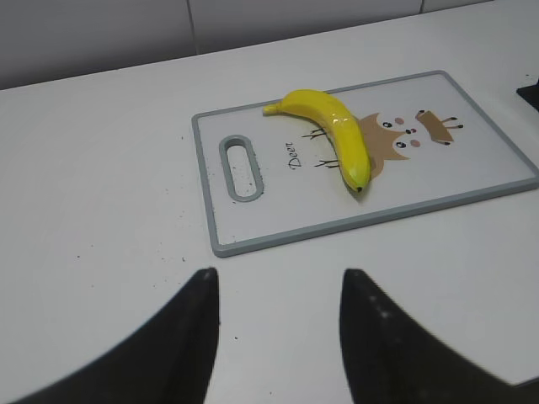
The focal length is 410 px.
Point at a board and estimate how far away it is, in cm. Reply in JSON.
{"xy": [253, 244], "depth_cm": 40.2}
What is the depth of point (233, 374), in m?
0.329
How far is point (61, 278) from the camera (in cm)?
39.5
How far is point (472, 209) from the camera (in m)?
0.429
